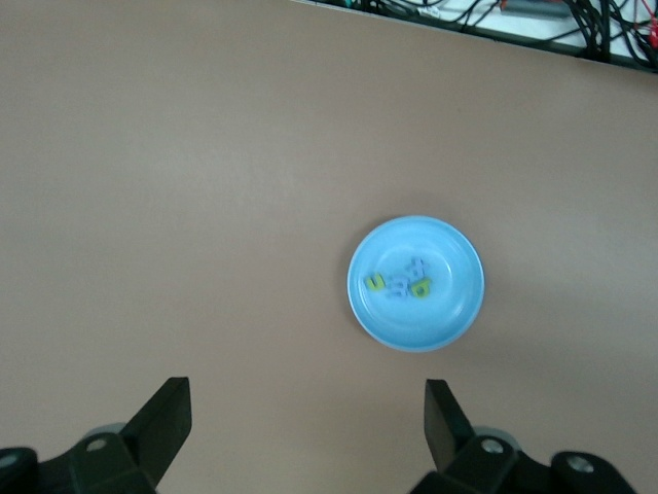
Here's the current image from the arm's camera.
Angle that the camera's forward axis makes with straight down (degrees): 5
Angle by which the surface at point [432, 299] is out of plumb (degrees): 90
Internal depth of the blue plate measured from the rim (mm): 19
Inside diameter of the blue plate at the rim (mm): 188
